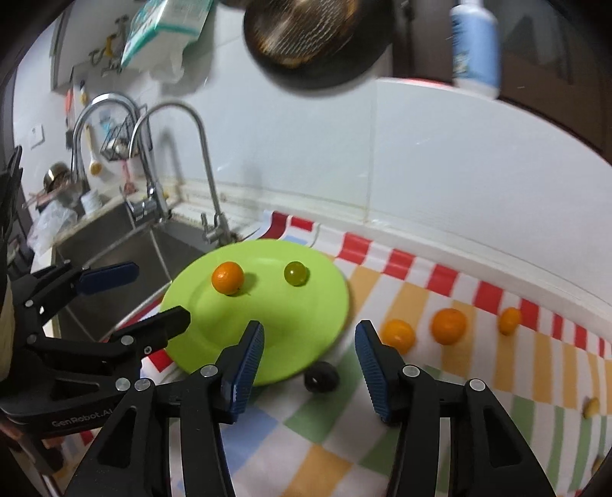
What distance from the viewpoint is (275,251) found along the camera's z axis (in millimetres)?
329

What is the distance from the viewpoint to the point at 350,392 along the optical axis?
0.183 m

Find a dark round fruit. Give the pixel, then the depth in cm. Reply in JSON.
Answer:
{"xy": [321, 377], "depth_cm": 17.4}

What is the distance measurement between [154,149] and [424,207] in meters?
0.738

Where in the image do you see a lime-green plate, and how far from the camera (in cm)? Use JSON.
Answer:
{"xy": [298, 333], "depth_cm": 22.7}

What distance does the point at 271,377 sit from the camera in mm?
180

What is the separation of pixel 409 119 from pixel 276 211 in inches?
10.32

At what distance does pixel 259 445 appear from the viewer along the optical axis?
0.144m

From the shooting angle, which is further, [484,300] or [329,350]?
[484,300]

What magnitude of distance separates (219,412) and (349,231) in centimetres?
31.0

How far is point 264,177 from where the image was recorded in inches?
15.67

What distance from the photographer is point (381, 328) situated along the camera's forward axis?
0.237 meters

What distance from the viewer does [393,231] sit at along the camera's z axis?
31.2 centimetres

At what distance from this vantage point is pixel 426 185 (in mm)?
260

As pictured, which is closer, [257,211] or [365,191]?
[365,191]

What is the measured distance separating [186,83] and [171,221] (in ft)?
1.104

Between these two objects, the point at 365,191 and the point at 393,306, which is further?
the point at 365,191

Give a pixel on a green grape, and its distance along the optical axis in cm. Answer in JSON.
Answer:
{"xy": [295, 273], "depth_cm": 27.6}

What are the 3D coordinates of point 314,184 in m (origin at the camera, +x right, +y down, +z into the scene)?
(0.009, -0.122, 0.352)

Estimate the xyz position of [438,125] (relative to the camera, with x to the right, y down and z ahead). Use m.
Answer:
(0.149, -0.159, 0.209)
